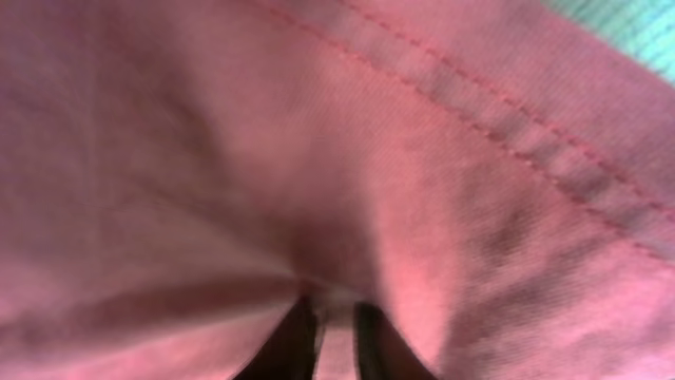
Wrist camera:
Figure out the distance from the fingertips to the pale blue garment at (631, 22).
The fingertips are 3.4 inches from the pale blue garment at (631, 22).
